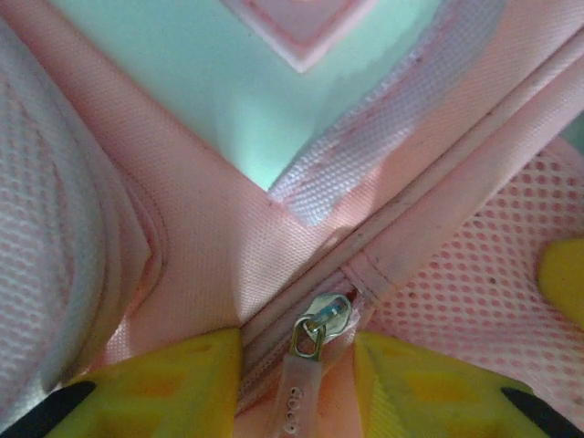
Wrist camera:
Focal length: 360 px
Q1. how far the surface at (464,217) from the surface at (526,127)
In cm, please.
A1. roughly 2.7 cm

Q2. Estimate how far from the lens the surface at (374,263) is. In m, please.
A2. It's about 0.091 m away.

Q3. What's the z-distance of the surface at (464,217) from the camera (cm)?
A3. Somewhere near 9.0 cm.

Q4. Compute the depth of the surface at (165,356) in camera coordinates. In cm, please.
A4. About 7.4 cm from the camera.

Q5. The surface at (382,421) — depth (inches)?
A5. Roughly 2.7 in from the viewpoint.

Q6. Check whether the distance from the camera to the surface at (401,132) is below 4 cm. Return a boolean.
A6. false

